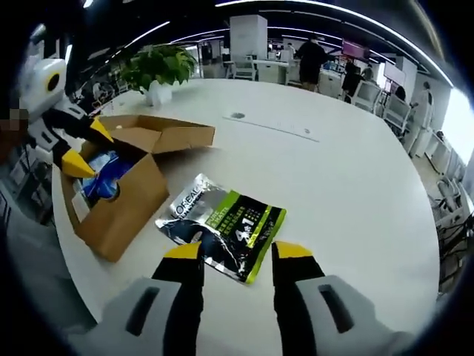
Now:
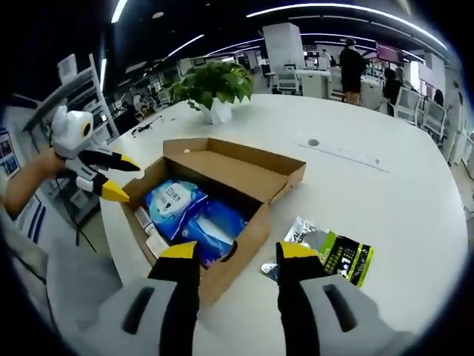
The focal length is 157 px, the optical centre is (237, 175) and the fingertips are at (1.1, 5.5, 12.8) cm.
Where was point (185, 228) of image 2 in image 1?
[99, 185]
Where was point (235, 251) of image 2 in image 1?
[119, 195]
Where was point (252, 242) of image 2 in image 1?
[144, 194]
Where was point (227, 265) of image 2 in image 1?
[115, 210]
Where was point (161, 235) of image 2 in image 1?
[84, 194]
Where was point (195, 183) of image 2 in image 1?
[115, 150]
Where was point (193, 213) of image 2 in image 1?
[107, 174]
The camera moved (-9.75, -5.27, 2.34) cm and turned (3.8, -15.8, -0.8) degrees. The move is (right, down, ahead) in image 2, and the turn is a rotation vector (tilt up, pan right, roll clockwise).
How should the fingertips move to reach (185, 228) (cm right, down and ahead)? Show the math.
Match in image 1: (99, 185)
Lens distortion: too large to triangulate
Estimated depth ≈ 22.2 cm
Right of the camera ≈ -8.0 cm
Down from the camera ≈ 8.1 cm
Offset = (right, down, depth) - fingertips = (-8.0, 8.1, 22.2) - (1.1, 5.5, 12.8) = (-9.1, 2.6, 9.4) cm
If I closed now, would that point be between the fingertips? no
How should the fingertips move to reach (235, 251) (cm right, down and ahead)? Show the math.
Match in image 1: (119, 195)
Lens distortion: too large to triangulate
Estimated depth ≈ 16.2 cm
Right of the camera ≈ -0.2 cm
Down from the camera ≈ 8.6 cm
Offset = (right, down, depth) - fingertips = (-0.2, 8.6, 16.2) - (1.1, 5.5, 12.8) = (-1.3, 3.1, 3.4) cm
If I closed now, would that point be between the fingertips? no
